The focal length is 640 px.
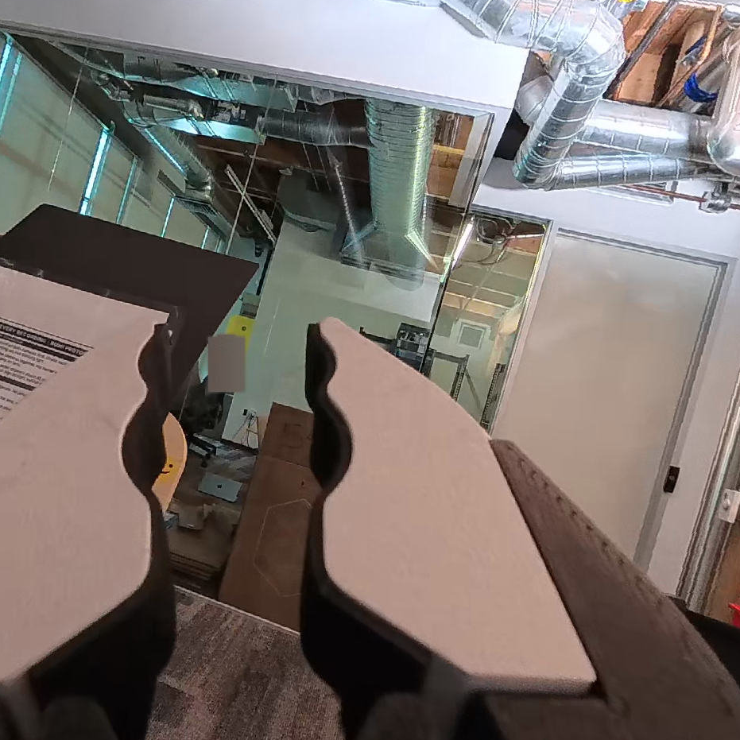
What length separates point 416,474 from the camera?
3.57 inches

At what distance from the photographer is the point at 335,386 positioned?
0.11 meters

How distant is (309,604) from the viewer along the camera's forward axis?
0.239 feet

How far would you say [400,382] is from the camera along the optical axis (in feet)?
0.36

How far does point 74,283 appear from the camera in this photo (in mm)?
574

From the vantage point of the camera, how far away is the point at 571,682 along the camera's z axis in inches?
2.68

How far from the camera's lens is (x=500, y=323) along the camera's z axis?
13.890ft
